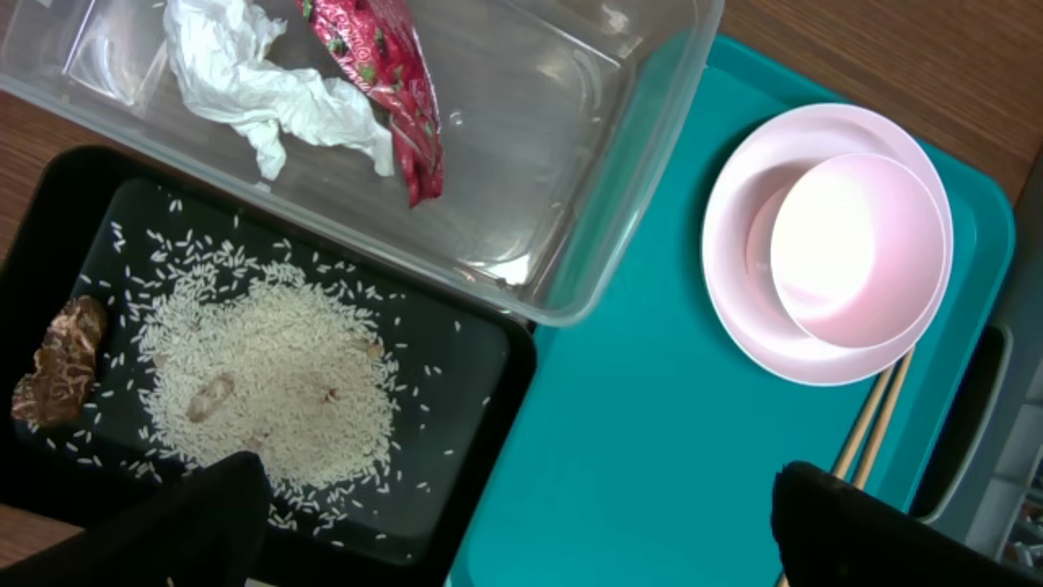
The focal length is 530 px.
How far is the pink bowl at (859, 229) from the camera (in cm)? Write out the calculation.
Real size ≈ 12.2 cm
Opposite edges: (858, 154), (858, 348)
Size in pixels = 348 - 154 = 194 px
Distance = focal length × real size / size in pixels = 530 × 12.2 / 194 = 33.3 cm
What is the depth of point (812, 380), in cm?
35.0
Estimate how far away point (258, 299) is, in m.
0.313
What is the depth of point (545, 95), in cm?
33.4
